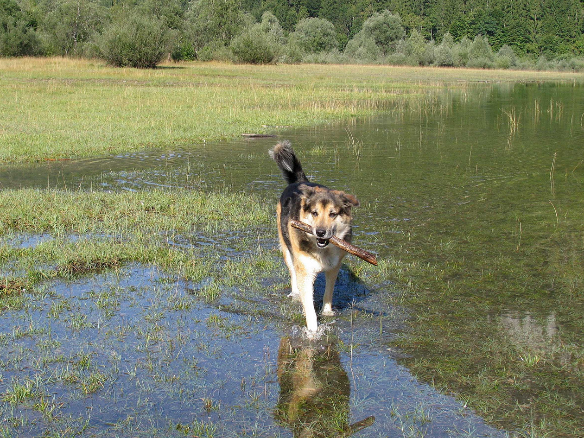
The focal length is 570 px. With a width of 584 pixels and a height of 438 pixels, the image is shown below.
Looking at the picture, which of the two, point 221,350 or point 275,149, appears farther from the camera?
point 275,149

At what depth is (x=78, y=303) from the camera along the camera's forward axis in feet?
19.5

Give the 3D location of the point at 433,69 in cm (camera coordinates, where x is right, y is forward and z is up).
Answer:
(1547, 6264, 1631)

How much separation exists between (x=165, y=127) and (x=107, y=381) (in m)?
14.3

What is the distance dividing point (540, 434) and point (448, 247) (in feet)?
13.7

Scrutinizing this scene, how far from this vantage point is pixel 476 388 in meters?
4.43

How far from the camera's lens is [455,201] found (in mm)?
10447

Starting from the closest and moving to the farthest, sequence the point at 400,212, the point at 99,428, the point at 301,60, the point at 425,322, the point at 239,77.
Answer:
the point at 99,428 → the point at 425,322 → the point at 400,212 → the point at 239,77 → the point at 301,60

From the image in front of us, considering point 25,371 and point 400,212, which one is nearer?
point 25,371

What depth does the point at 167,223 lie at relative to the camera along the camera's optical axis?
28.5 ft

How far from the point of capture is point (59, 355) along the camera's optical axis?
4842 millimetres

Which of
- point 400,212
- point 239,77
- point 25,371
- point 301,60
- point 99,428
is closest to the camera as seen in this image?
point 99,428

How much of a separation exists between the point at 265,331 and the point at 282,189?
5997mm

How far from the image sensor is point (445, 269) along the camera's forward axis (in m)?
7.06

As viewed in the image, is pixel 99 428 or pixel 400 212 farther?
pixel 400 212

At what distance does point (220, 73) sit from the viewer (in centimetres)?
3984

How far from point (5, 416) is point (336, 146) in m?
13.1

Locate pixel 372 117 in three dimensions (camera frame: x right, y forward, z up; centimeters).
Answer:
(324, 2291, 406)

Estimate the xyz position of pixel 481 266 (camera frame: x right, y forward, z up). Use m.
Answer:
(2.38, 7.16, -0.59)

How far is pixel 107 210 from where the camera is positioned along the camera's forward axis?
921 cm

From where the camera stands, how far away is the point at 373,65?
66389mm

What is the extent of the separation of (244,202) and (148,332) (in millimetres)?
4897

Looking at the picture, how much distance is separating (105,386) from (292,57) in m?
58.1
